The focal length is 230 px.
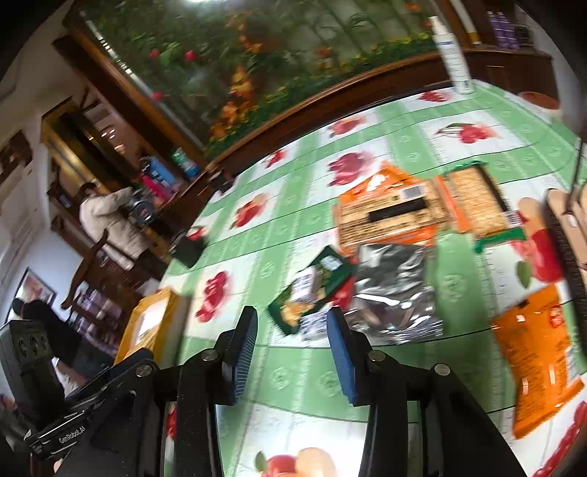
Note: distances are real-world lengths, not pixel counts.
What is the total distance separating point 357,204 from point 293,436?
22.1 cm

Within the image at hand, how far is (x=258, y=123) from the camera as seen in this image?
1.126 meters

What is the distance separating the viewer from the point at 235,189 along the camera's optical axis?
0.573 metres

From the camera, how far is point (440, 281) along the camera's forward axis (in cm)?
14.7

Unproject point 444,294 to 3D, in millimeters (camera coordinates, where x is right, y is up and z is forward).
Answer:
(117, -31, 139)

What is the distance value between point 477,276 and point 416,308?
0.064m

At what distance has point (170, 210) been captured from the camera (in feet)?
5.060

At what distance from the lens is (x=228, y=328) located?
0.848ft

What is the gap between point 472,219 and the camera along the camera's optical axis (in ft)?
0.449

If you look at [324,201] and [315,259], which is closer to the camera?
[315,259]

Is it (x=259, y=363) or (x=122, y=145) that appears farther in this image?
(x=122, y=145)

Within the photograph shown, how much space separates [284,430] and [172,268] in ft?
1.505

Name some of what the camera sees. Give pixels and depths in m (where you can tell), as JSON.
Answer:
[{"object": "silver foil bag", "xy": [394, 282], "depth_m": 0.142}, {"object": "green packet", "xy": [312, 289], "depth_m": 0.192}, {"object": "orange bag", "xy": [539, 356]}, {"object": "person", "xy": [109, 219], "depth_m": 1.180}]

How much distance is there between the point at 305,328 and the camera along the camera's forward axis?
0.588ft

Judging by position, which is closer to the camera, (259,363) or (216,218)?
(259,363)

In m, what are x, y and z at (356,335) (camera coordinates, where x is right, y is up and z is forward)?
(0.030, -0.037, 0.094)

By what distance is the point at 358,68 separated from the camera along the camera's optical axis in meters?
0.798

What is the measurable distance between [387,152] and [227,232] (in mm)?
319
